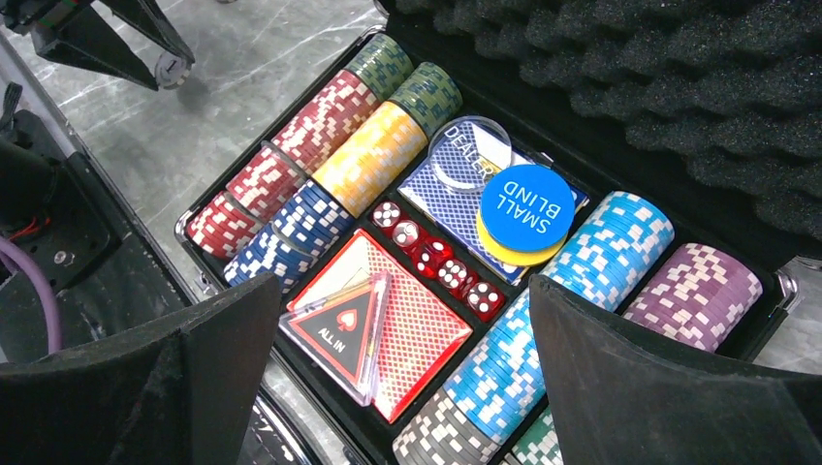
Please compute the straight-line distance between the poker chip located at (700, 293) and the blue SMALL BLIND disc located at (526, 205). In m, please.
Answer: Roughly 0.089 m.
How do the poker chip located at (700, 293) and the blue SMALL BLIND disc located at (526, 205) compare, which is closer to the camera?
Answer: Pretty sure it's the poker chip.
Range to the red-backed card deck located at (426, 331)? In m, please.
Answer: The depth is 0.228 m.
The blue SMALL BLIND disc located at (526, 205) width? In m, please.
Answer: 0.049 m, roughly.
